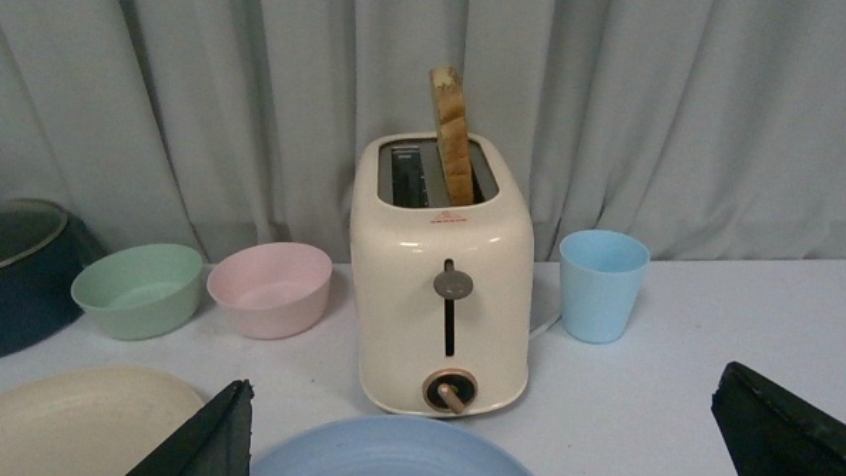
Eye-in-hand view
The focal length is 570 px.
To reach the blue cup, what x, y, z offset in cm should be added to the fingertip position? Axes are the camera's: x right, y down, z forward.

(14.7, 2.0, 39.2)

